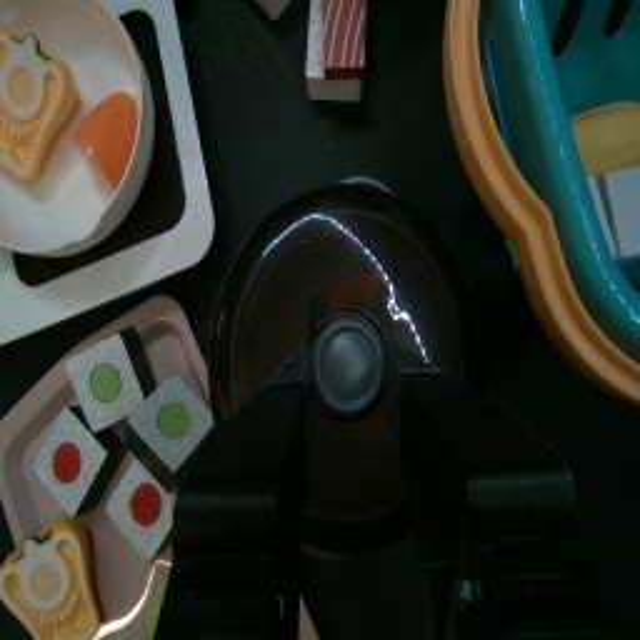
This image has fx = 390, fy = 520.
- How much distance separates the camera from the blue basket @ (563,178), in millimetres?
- 124 mm
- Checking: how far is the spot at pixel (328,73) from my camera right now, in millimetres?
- 243 mm
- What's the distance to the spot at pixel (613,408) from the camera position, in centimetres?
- 23.5 cm
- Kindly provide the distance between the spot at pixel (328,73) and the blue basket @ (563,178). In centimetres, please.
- 16.1 cm
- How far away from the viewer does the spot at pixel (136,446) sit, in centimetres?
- 22.0 cm
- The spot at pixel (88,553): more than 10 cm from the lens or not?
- Yes
